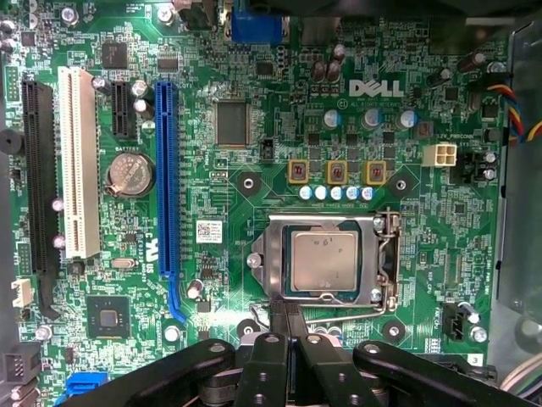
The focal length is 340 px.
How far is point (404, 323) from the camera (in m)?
0.173
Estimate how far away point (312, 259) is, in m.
0.164
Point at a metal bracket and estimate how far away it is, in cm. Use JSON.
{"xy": [385, 259], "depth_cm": 16.7}
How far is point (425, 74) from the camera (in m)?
0.161
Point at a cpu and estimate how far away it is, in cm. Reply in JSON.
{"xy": [326, 262], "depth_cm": 16.4}
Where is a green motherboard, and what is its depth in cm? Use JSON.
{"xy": [255, 127], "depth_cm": 16.4}
